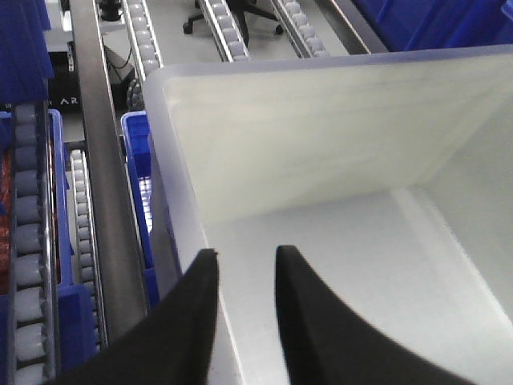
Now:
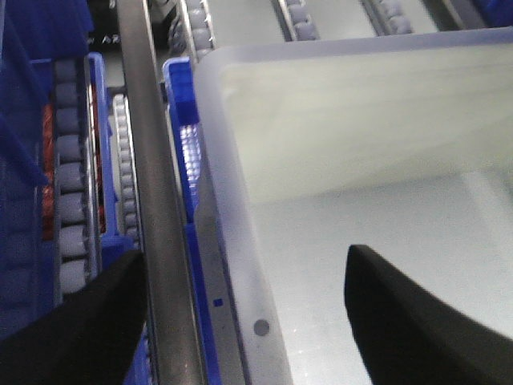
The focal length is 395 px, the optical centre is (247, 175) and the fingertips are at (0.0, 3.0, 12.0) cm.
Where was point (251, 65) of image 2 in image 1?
[192, 78]
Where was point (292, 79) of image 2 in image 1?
[230, 92]
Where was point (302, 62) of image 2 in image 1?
[237, 77]
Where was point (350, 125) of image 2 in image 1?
[283, 138]
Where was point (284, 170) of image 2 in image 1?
[230, 185]
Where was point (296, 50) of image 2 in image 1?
[232, 68]
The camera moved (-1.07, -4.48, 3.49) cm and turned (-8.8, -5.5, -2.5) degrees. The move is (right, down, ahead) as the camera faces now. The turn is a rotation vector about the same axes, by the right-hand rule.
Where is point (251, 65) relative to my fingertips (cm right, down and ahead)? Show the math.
In image 1: (192, 78)
Lens distortion: small
Corrected for the turn = (192, 78) rotated by (8.8, 5.5, 2.5) degrees = (234, 10)
Parallax in y = 10 - 65 = -55 px
Pixels from centre = 10 - 175 = -165 px
Depth = (focal length * move down - pixels from centre * move ahead) / parallax = (395 * (-4.48) - (-165) * 3.49) / (-55) = (-1769.6 - (-575.85)) / (-55) = -1193.75 / (-55) = 21.7 cm
Right of the camera = (x - centre x) * depth / focal length = (251 - 247) * 21.7 / 395 = 0.2 cm
Down from the camera = (y - centre y) * depth / focal length = (65 - 175) * 21.7 / 395 = -6.0 cm
Offset = (right, down, depth) - fingertips = (0.2, -6.0, 21.7) - (0.0, 3.0, 12.0) = (0.2, -9.0, 9.7) cm
Between the fingers? no
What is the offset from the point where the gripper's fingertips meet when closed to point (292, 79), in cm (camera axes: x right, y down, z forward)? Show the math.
In image 1: (230, 92)
Lens distortion: small
Corrected for the turn = (230, 92) rotated by (8.8, 5.5, 2.5) degrees = (273, 26)
Parallax in y = 26 - 79 = -53 px
Pixels from centre = 26 - 175 = -149 px
Depth = (focal length * move down - pixels from centre * move ahead) / parallax = (395 * (-4.48) - (-149) * 3.49) / (-53) = (-1769.6 - (-520.01)) / (-53) = -1249.59 / (-53) = 23.6 cm
Right of the camera = (x - centre x) * depth / focal length = (292 - 247) * 23.6 / 395 = 2.7 cm
Down from the camera = (y - centre y) * depth / focal length = (79 - 175) * 23.6 / 395 = -5.7 cm
Offset = (right, down, depth) - fingertips = (2.7, -5.7, 23.6) - (0.0, 3.0, 12.0) = (2.7, -8.7, 11.6) cm
Between the fingers? no
